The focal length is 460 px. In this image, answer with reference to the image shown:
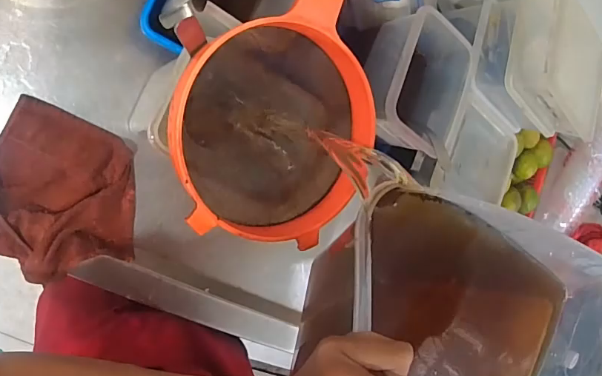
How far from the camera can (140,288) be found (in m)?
0.515

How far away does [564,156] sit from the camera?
2.562 ft

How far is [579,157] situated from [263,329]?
654mm

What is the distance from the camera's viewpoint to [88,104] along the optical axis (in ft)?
1.515

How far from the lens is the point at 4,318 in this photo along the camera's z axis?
1.234m

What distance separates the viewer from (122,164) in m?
0.474

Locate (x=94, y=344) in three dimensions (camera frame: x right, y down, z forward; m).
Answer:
(-0.243, 0.196, 0.490)

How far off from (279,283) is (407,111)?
28.1 cm

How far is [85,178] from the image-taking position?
1.527 feet

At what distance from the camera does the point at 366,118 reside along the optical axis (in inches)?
15.60

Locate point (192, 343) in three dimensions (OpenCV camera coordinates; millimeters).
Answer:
(-126, 192, 524)

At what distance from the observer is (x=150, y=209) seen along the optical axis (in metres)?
0.514

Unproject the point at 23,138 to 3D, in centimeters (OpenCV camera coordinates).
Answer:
(-29.8, -5.6, 42.5)

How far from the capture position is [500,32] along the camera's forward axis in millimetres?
533
